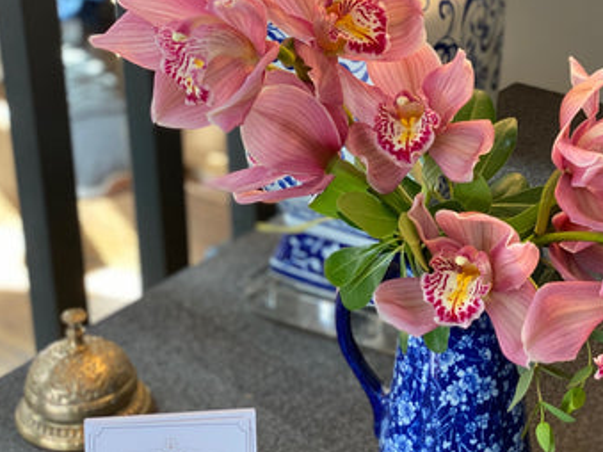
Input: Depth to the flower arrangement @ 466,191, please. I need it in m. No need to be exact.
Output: 0.92m
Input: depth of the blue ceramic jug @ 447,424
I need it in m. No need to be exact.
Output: 1.00m
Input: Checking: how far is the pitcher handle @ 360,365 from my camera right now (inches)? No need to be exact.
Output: 41in
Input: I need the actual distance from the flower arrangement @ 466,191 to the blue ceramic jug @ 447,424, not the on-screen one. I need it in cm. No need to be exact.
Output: 16cm
